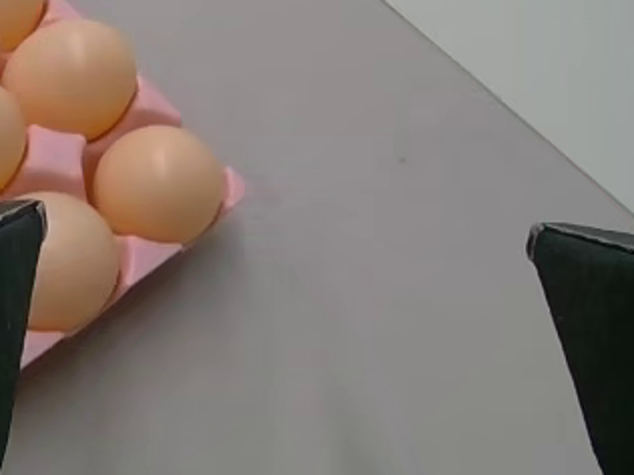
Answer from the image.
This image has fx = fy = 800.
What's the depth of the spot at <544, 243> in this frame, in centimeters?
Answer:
I'd say 10.4 centimeters.
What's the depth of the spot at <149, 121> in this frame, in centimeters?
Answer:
I'd say 24.3 centimeters.
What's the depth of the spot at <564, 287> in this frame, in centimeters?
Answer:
I'd say 9.9 centimeters.
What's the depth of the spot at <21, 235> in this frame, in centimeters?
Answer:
I'd say 9.0 centimeters.
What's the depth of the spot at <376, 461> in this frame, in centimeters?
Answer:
I'd say 22.8 centimeters.
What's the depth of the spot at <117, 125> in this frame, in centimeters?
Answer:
I'd say 23.9 centimeters.
